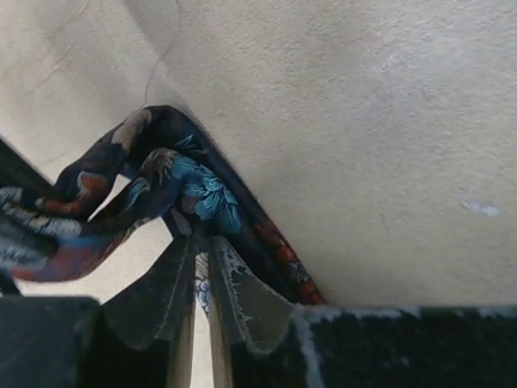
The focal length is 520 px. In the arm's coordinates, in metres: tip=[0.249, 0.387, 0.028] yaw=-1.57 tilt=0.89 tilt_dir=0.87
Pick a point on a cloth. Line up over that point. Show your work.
Cloth: pixel (187, 191)
Going straight down, the gripper lands at: (237, 226)
Offset right in the picture: about -0.007 m
Offset up in the picture: about 0.013 m
Picture right, in the arm's axes = (cos(yaw), sin(yaw)) = (cos(-1.57), sin(-1.57)) = (0.001, -1.000)
Picture up, in the arm's axes = (-sin(yaw), cos(yaw)) = (1.000, 0.001)
Move = offset right * picture right + offset up * picture up = -0.007 * (0.001, -1.000) + 0.013 * (1.000, 0.001) = (0.013, 0.007) m
Target = tip + move = (0.249, 0.387) + (0.013, 0.007) = (0.262, 0.394) m
Distance to move = sqrt(0.013^2 + 0.007^2) = 0.015 m
Lined up to begin with (within 0.02 m)? 0.015 < 0.02, so yes
